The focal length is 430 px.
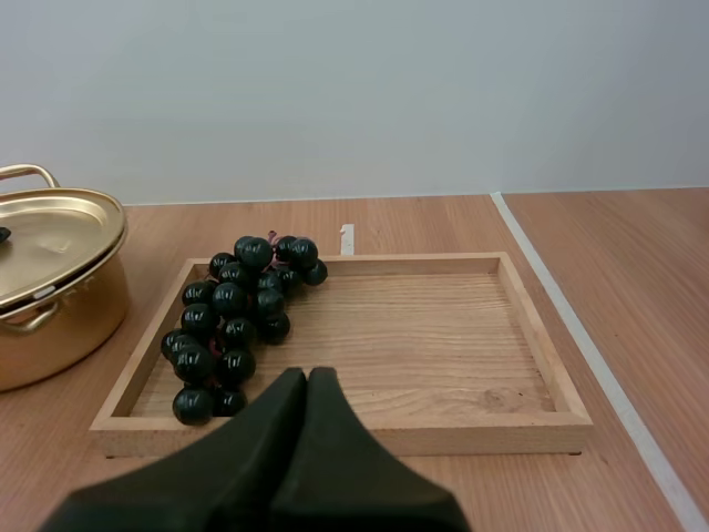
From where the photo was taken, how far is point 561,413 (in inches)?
8.73

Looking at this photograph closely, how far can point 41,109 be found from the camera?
426 millimetres

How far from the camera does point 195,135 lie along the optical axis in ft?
1.45

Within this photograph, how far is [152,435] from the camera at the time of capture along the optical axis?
225 mm

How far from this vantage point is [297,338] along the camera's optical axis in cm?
29.6

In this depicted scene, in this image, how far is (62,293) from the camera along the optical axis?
0.25m

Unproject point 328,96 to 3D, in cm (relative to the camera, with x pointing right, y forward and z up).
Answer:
(-2.8, 42.0, 17.0)

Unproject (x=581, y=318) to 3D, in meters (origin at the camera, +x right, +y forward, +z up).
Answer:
(0.164, 0.314, -0.035)

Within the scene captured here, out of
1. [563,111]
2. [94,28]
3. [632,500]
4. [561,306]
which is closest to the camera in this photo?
[632,500]

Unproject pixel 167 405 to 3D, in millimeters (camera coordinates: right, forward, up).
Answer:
(-113, 254, -80)

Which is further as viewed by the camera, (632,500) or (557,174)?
(557,174)

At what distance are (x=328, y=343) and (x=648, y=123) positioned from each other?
0.40m

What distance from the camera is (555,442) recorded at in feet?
0.74

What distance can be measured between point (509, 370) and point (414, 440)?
0.08 meters

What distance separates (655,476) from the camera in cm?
21.7

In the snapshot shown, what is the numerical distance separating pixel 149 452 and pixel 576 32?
1.544ft

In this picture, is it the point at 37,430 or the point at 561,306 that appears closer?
the point at 37,430

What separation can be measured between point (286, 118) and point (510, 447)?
1.170 feet

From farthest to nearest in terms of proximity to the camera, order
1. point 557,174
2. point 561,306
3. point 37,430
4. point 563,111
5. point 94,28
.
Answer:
point 557,174 → point 563,111 → point 94,28 → point 561,306 → point 37,430

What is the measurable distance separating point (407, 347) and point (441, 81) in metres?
0.27

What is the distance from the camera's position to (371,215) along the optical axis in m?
0.45

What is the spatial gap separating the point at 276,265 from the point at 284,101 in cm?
20.0
